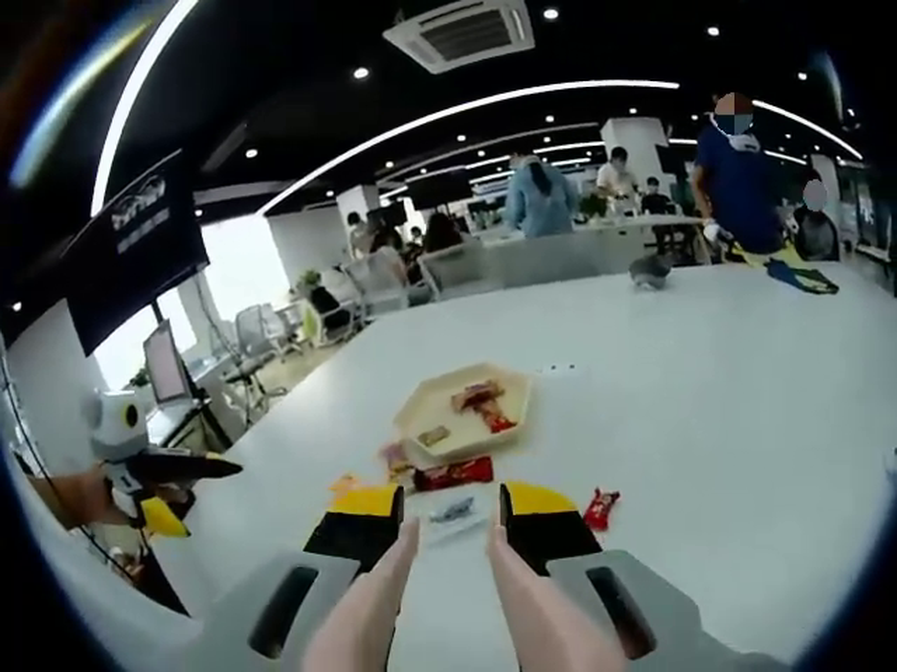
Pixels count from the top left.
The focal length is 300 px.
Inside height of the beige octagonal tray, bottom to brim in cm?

2.9 cm

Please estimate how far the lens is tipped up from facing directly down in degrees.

70 degrees

